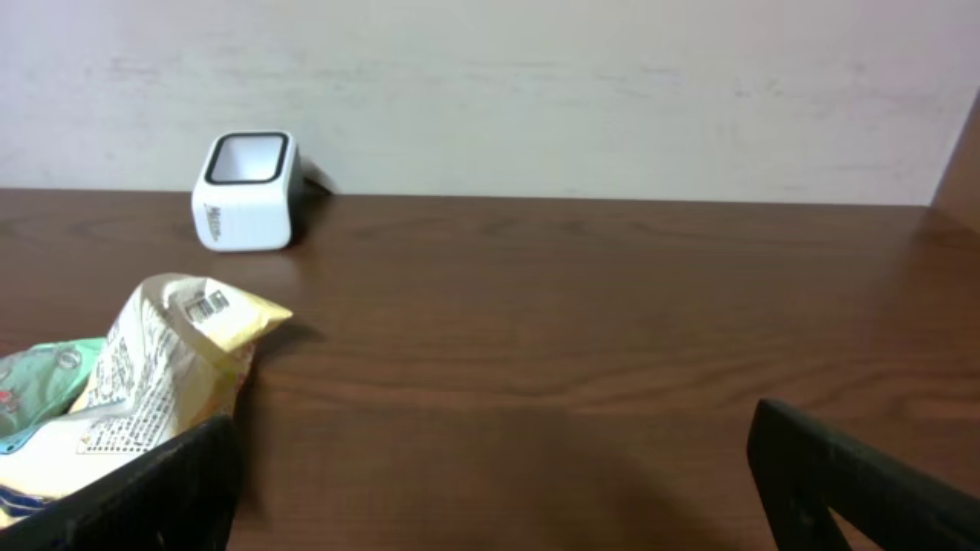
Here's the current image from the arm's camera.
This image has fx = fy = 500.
(1) If this photo were rotated 180 degrees, would the crinkled packet at 175,357 end up left of centre?
A. no B. yes
Solution: A. no
(2) If an object sitting exactly at the photo's centre swapped places with the printed barcode, which way would that object move, right or left?
A. left B. right
Solution: A. left
(3) If the printed barcode slid a bit leftward in the camera's view, would the room between it and the gripper become larger or smaller?
A. larger B. smaller
Solution: A. larger
